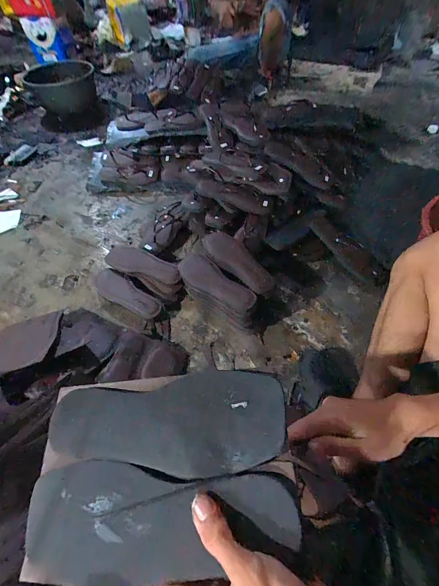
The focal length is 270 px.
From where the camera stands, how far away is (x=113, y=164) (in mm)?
1108

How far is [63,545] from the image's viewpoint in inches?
9.03

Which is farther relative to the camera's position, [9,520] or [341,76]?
[341,76]

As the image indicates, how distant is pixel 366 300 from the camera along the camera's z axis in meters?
0.753

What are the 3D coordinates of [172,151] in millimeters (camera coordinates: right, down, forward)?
(-189, -570, 1089)

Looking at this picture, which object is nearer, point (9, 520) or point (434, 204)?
point (9, 520)

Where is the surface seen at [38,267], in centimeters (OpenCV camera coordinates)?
(-58.9, -8.4, 88.2)

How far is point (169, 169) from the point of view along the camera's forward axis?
1.090 metres

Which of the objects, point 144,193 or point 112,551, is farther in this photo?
point 144,193

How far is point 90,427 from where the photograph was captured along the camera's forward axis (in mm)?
267

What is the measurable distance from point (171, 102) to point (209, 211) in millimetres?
1144

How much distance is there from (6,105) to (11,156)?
779 mm

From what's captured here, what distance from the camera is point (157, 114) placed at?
1204mm

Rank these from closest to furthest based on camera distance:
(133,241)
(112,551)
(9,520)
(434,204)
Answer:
1. (112,551)
2. (9,520)
3. (434,204)
4. (133,241)

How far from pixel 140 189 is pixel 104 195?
143mm

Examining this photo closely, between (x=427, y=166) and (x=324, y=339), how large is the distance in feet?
3.182

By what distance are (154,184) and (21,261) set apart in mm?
548

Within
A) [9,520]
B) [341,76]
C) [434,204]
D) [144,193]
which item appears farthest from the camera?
[341,76]

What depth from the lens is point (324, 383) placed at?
2.084ft

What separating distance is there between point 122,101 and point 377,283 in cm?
167.1

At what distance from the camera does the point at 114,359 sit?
0.622 meters

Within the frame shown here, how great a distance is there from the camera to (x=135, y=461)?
0.249 m

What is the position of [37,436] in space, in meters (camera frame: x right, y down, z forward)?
(-0.324, 0.254, 0.482)
